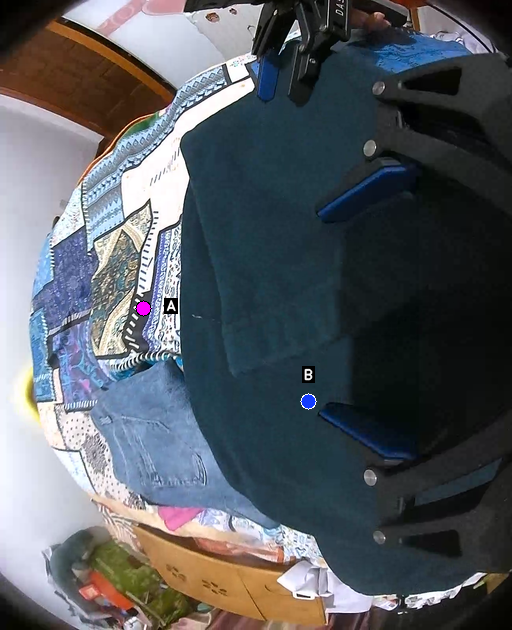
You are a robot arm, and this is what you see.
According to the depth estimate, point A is 10.2 inches from the camera.
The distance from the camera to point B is 5.2 inches.
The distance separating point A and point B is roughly 8.4 inches.
